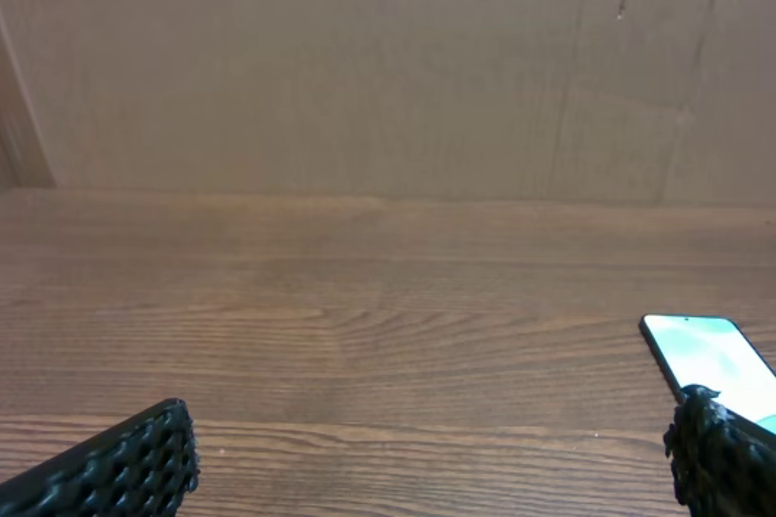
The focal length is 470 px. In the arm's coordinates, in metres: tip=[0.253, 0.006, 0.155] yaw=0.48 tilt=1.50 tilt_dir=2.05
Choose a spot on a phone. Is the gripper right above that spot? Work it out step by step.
Phone: pixel (707, 356)
Where the gripper would land: below the image
Gap right in the image ≈ 0.221 m
Gap up in the image ≈ 0.199 m
Image right, in the arm's axes = (cos(yaw), sin(yaw)) = (cos(0.48), sin(0.48)) = (0.887, 0.462)
Image up, in the arm's axes = (-sin(yaw), cos(yaw)) = (-0.462, 0.887)
Move = gap right * image right + gap up * image up = 0.221 * (0.887, 0.462) + 0.199 * (-0.462, 0.887) = (0.104, 0.279) m
Goal = tip + move = (0.253, 0.006) + (0.104, 0.279) = (0.357, 0.285) m
Distance to move = sqrt(0.104^2 + 0.279^2) = 0.298 m
Lined up (within 0.02 m)? 0.298 >= 0.02, so no
